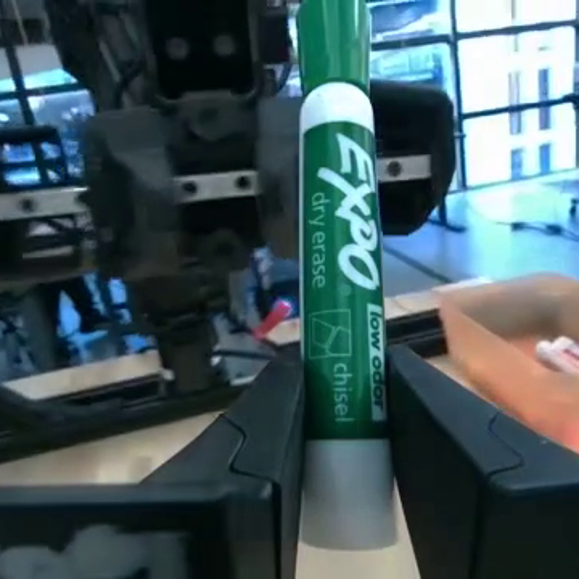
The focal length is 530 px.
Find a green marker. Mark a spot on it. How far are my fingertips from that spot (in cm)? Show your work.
Where the fingertips would meet: at (353, 375), depth ≈ 10.9 cm
Green marker: at (349, 484), depth ≈ 9.1 cm
Forward = object depth - fingertip depth = 9.1 - 10.9 = -1.8 cm
Right of the fingertips ≈ -0.2 cm
Down from the fingertips ≈ 1.6 cm
Distance = sqrt(forward^2 + right^2 + down^2) = sqrt((-1.8)^2 + (-0.2)^2 + 1.6^2) = 2.4 cm
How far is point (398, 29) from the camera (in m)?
4.60
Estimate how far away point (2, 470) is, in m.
0.44
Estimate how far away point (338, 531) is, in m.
0.09
